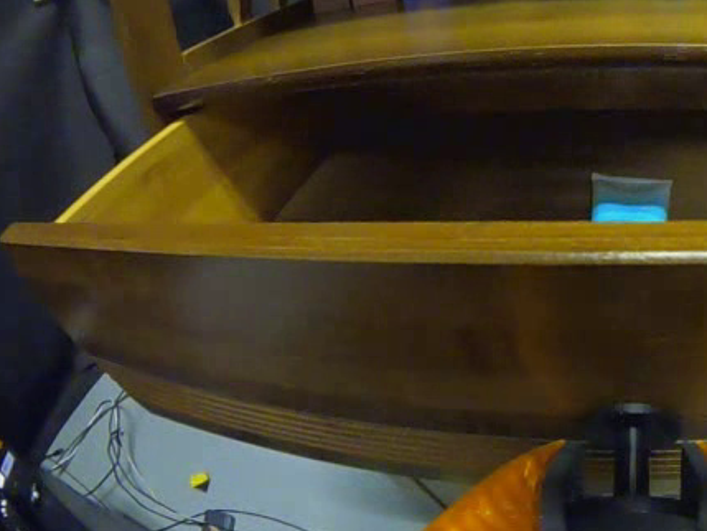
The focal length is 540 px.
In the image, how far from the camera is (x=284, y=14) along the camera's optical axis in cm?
38.0

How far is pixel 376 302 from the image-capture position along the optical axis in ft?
0.421

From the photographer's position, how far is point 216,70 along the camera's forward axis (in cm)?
30.4

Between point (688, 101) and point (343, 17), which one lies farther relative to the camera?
point (343, 17)

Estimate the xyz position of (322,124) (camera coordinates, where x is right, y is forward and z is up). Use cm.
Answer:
(-3.0, 40.4, 11.8)

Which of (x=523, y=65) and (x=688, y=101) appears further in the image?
(x=688, y=101)

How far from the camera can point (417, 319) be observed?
0.126 m

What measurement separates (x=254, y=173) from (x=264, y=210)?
2.8cm

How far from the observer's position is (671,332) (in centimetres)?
9.9

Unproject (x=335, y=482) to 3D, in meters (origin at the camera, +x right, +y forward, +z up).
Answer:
(-0.082, 1.005, -0.474)

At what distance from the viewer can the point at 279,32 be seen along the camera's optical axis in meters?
0.368

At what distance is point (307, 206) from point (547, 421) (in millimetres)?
259

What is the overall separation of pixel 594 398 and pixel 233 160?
0.274 m

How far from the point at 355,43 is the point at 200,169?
11.9 centimetres

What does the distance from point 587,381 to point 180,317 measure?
132 mm

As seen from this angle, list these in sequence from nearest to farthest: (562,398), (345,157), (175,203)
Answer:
(562,398) < (175,203) < (345,157)

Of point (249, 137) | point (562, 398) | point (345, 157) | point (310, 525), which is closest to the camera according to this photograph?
point (562, 398)

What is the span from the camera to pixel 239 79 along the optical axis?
0.869 feet

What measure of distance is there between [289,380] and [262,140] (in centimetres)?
22.8

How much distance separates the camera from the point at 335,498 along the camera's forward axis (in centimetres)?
97.8

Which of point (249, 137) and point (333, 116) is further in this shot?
point (333, 116)

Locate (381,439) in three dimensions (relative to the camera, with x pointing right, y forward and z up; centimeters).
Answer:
(0.4, 16.6, -6.2)

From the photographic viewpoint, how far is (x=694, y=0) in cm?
21.6
